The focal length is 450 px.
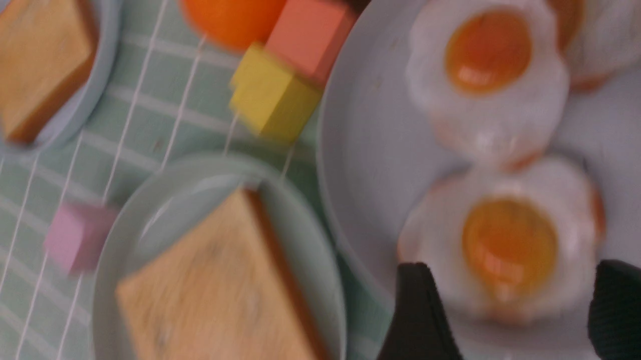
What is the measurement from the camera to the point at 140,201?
1.010 feet

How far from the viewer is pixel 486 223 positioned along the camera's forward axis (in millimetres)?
219

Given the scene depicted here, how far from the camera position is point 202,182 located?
30.1cm

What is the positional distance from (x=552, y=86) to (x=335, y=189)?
0.375 ft

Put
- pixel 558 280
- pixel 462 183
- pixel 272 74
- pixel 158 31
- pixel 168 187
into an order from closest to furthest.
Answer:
pixel 558 280, pixel 462 183, pixel 272 74, pixel 168 187, pixel 158 31

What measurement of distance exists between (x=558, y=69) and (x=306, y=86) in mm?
127

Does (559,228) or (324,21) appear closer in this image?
(559,228)

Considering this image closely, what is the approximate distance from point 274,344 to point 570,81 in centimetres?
19.8

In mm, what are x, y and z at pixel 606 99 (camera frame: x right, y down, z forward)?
(128, -41, 211)

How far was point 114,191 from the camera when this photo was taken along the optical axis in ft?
1.153

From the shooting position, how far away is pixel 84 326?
0.352 m

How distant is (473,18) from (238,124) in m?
0.160

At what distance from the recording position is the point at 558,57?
0.206 metres

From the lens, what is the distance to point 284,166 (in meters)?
0.283

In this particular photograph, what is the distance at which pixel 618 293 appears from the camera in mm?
97

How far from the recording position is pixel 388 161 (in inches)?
9.90

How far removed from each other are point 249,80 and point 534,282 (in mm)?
181

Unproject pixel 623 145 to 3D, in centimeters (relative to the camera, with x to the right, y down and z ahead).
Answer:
(13.2, -1.9, 20.6)

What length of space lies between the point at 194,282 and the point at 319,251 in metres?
0.076

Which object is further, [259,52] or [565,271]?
[259,52]

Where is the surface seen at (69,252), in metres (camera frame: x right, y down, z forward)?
(-0.177, 0.044, 0.311)

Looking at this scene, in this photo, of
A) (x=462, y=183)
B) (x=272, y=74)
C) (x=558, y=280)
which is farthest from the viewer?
(x=272, y=74)

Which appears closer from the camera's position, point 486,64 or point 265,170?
point 486,64
